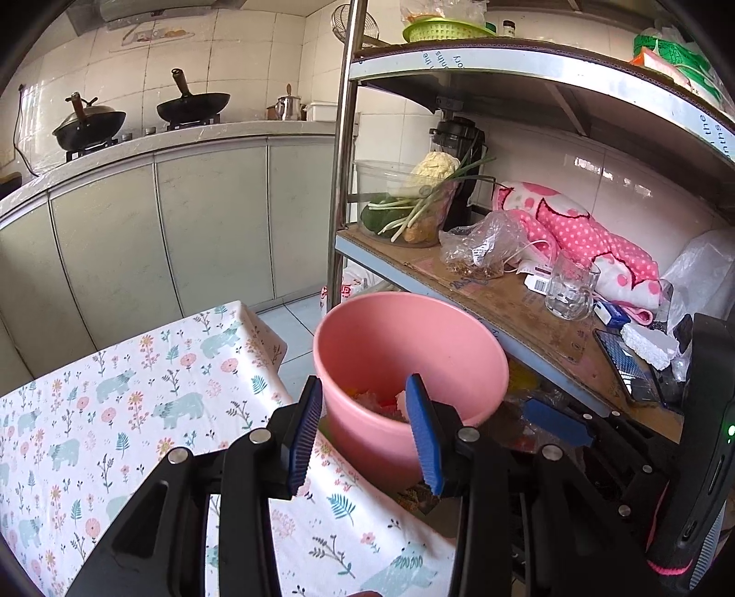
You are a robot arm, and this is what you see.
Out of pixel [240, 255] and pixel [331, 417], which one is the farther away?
My answer is pixel [240, 255].
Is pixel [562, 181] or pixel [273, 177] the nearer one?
That would be pixel [562, 181].
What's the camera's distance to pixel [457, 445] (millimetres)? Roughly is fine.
The camera is 75 millimeters from pixel [457, 445].
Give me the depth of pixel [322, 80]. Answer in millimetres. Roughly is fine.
I'd estimate 1026 millimeters.
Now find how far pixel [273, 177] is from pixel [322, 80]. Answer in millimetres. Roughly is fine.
Close to 671 millimeters.
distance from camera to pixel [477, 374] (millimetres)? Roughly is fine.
I'd say 360 millimeters.
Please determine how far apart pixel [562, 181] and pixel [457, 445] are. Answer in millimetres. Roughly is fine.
I'd say 730 millimeters.
